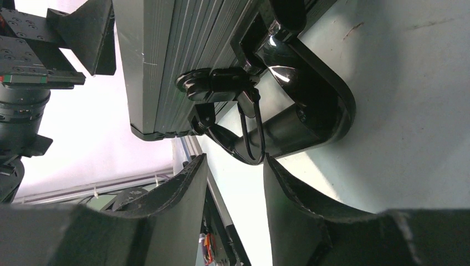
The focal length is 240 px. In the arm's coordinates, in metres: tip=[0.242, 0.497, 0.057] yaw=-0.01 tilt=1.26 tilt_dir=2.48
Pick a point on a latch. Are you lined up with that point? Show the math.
Latch: at (216, 83)
Spot straight below the gripper: (292, 151)
Offset right in the picture ≈ -0.008 m
Offset up in the picture ≈ 0.046 m
Picture right, in the arm's axes = (cos(yaw), sin(yaw)) = (cos(-0.01), sin(-0.01)) = (1.000, -0.010)
Picture up, in the arm's axes = (-sin(yaw), cos(yaw)) = (0.010, 1.000)
Move = offset right * picture right + offset up * picture up = -0.008 * (1.000, -0.010) + 0.046 * (0.010, 1.000) = (-0.008, 0.046) m
Goal = tip + move = (0.242, 0.497) + (-0.008, 0.046) = (0.234, 0.543) m
Distance to move = sqrt((-0.008)^2 + 0.046^2) = 0.047 m
Lined up (within 0.02 m)? 0.047 >= 0.02, so no
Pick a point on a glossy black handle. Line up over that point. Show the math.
Glossy black handle: at (310, 111)
Spot straight below the gripper: (292, 151)
Offset right in the picture ≈ 0.045 m
Offset up in the picture ≈ 0.037 m
Picture right, in the arm's axes = (cos(yaw), sin(yaw)) = (cos(-0.01), sin(-0.01)) = (1.000, -0.010)
Picture up, in the arm's axes = (-sin(yaw), cos(yaw)) = (0.010, 1.000)
Move = offset right * picture right + offset up * picture up = 0.045 * (1.000, -0.010) + 0.037 * (0.010, 1.000) = (0.045, 0.037) m
Goal = tip + move = (0.242, 0.497) + (0.045, 0.037) = (0.287, 0.534) m
Distance to move = sqrt(0.045^2 + 0.037^2) = 0.058 m
Lined up already (within 0.02 m)? 0.058 >= 0.02, so no
